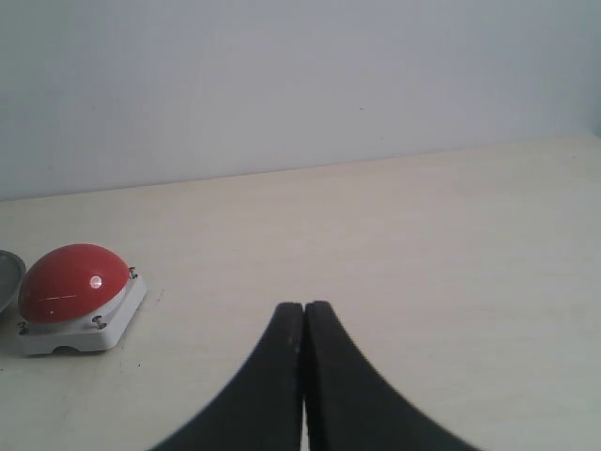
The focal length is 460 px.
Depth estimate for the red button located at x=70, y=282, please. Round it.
15 in.
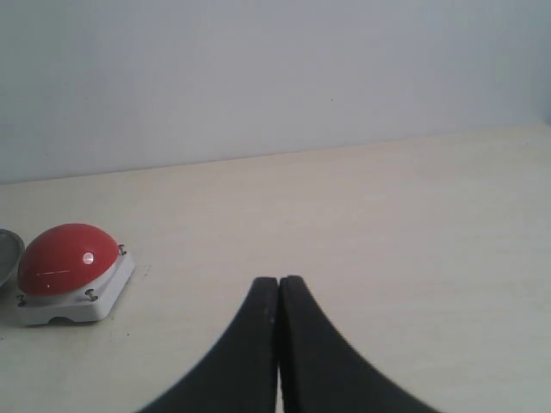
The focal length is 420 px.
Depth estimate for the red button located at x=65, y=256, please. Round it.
15 in.
